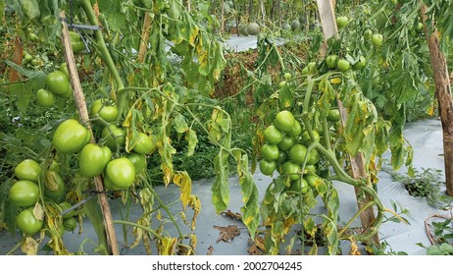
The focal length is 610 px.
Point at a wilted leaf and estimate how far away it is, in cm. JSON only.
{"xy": [226, 233], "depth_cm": 160.7}
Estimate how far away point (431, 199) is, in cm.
180.2
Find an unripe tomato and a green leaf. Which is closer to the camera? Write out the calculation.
Unripe tomato: at (71, 137), depth: about 102.7 cm
Green leaf: at (248, 194), depth: about 114.5 cm
Comparison: 102.7 < 114.5
Answer: unripe tomato
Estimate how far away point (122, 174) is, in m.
1.032
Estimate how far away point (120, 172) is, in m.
1.033
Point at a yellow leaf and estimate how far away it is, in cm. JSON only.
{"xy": [183, 187], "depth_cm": 119.4}
